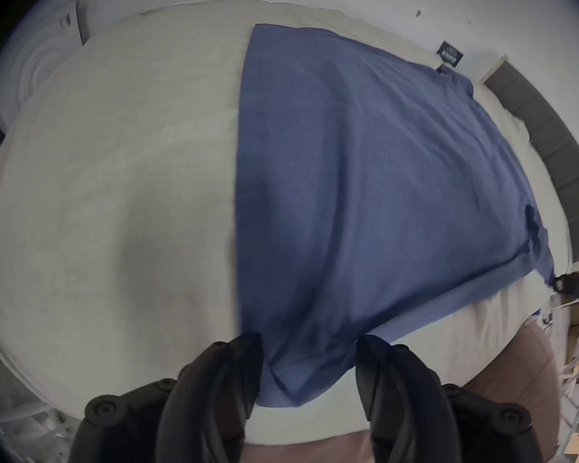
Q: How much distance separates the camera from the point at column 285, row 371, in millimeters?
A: 105 mm.
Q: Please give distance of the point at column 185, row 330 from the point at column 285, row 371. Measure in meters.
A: Close to 0.064 m.
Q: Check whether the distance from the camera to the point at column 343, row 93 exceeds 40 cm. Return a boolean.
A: false
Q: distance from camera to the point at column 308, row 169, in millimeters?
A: The camera is 152 mm from the point at column 308, row 169.
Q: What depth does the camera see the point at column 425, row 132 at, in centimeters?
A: Somewhere near 19.4 cm.
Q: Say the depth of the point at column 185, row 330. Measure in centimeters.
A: Close to 10.3 cm.
